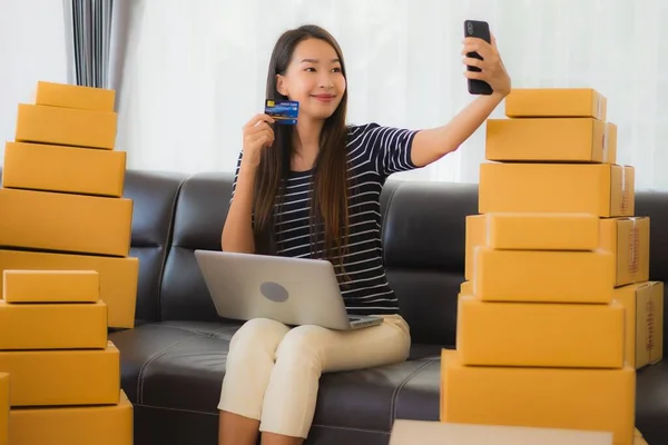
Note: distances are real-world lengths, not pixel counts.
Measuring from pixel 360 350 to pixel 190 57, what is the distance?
1.75m

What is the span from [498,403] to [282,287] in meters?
0.67

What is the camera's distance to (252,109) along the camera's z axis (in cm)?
357

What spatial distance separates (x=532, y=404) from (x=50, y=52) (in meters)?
2.69

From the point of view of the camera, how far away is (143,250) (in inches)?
120

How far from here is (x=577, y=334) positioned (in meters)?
1.74

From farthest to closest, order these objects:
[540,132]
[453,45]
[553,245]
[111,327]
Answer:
[453,45], [111,327], [540,132], [553,245]

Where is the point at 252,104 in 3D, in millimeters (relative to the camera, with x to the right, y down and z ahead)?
(-293, -424, 3572)

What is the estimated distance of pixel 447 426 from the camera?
1529 mm

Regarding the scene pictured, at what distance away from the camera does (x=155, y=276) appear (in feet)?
9.87

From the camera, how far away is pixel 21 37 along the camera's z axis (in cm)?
382

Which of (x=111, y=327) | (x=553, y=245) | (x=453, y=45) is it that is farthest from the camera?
(x=453, y=45)

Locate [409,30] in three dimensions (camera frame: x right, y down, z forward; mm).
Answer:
(250, -639, 3326)

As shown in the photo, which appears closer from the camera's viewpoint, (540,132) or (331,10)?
(540,132)

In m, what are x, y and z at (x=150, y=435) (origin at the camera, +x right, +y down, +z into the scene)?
(-0.43, 0.50, 2.34)

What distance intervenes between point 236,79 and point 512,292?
80.8 inches

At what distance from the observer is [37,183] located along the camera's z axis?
2.55 meters

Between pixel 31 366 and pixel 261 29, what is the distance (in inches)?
72.2

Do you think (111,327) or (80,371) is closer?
(80,371)

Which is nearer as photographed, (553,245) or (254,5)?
(553,245)

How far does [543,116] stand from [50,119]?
124 centimetres

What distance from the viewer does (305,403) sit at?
2104mm

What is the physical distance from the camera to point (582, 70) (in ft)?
10.2
